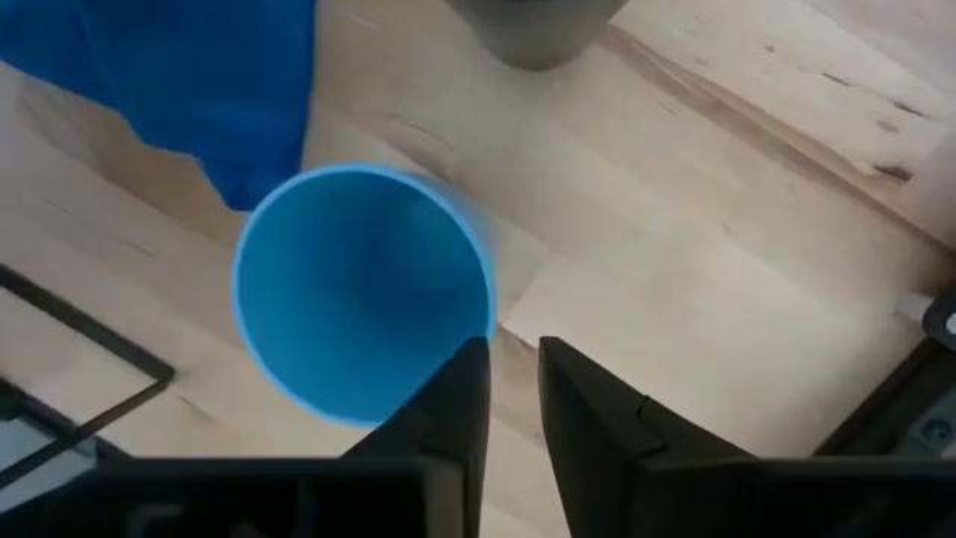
### Tell me if the gripper is on the right or left side of the blue cloth at (197, 65) as shown in the photo.
a: right
b: left
a

### Looking at the picture, is the blue cup at (363, 277) to the right or to the left of the fingertips?
a: left
b: right
a

### Vertically in the frame, which direction is the blue cloth at (197, 65) from the blue cup at (363, 277): down or up?
a: down
b: up
b

### fingertips past the blue cloth at (197, 65) after moving the gripper 8 centimeters forward?
a: No
b: Yes
a

